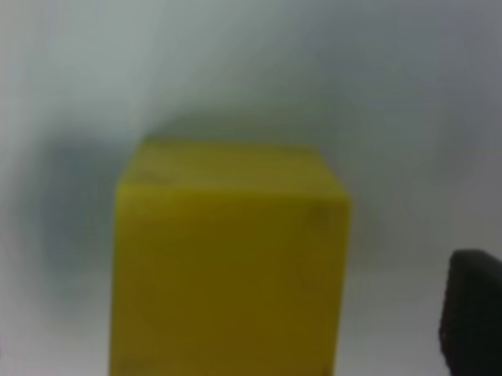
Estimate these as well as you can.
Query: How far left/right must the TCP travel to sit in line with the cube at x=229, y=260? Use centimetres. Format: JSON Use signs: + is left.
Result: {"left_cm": -0.3}
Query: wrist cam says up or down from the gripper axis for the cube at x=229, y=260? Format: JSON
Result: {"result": "up"}
